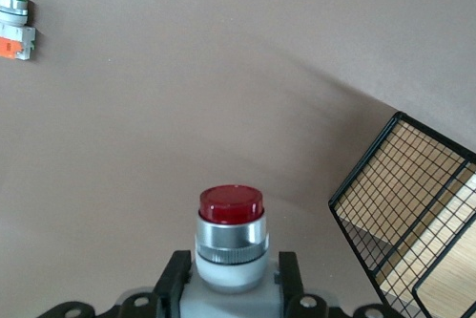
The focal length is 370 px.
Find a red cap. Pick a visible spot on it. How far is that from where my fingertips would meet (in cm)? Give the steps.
Where the fingertips would meet: at (233, 285), depth ≈ 16.4 cm
Red cap: at (231, 203), depth ≈ 13.2 cm
Forward = object depth - fingertip depth = 13.2 - 16.4 = -3.2 cm
Right of the fingertips ≈ 0.1 cm
Down from the fingertips ≈ -4.1 cm
Total distance = sqrt(forward^2 + right^2 + down^2) = sqrt((-3.2)^2 + 0.1^2 + (-4.1)^2) = 5.2 cm
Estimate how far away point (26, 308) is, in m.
0.533
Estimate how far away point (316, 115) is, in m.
0.469
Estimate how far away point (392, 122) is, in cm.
47.5
